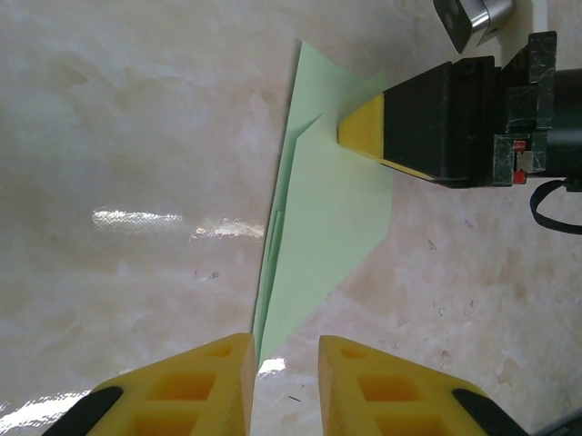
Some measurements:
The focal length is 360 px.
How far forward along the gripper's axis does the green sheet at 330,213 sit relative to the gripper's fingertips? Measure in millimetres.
135 mm from the fingertips.
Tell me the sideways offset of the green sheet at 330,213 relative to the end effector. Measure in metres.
Approximately 0.027 m to the right.
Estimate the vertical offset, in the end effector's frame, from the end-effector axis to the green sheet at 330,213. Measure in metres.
It's 0.023 m down.
